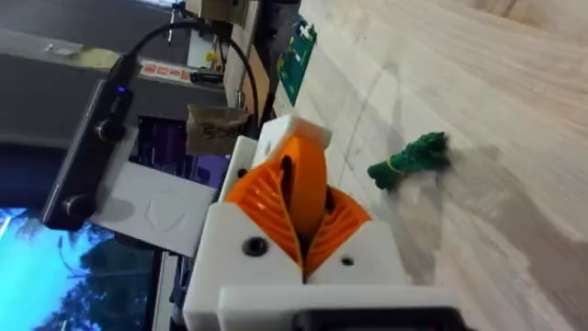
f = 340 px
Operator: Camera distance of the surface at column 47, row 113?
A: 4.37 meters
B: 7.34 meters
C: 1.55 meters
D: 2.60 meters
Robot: D
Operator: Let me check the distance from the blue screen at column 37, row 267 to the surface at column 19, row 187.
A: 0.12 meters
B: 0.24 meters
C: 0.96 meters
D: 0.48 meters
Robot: C
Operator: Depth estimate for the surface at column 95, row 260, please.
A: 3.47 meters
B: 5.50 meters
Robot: A
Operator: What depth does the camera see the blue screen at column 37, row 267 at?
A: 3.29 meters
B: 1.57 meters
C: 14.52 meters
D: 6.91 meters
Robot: A
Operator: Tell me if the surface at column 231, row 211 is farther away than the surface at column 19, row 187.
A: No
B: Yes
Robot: A
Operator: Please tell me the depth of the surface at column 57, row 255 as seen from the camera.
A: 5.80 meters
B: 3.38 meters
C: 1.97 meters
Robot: B
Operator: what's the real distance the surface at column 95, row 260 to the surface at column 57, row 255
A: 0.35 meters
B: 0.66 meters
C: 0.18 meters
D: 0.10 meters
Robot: A
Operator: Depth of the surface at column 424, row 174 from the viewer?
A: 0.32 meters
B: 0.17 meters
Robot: A
